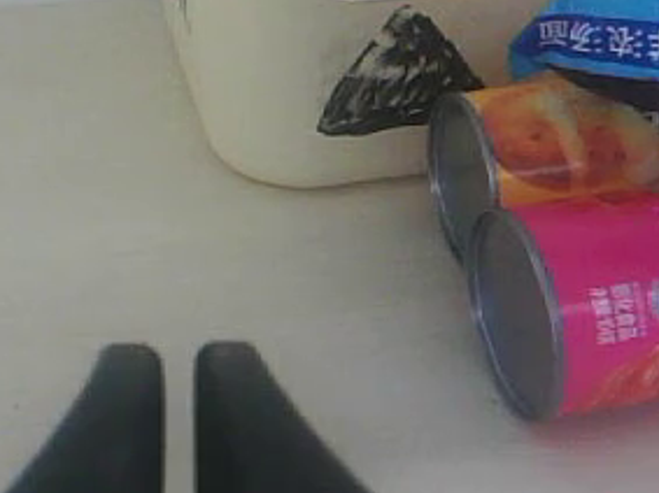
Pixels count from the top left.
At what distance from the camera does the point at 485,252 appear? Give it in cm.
About 39.4 centimeters.

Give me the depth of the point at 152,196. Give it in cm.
About 49.5 centimeters.

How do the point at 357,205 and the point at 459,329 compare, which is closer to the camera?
The point at 459,329.

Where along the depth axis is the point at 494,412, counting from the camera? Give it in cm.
About 39.3 centimeters.

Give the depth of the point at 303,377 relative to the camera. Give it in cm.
About 40.3 centimeters.

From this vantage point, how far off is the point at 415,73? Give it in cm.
About 46.6 centimeters.

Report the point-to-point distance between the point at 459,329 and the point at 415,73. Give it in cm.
About 10.7 centimeters.

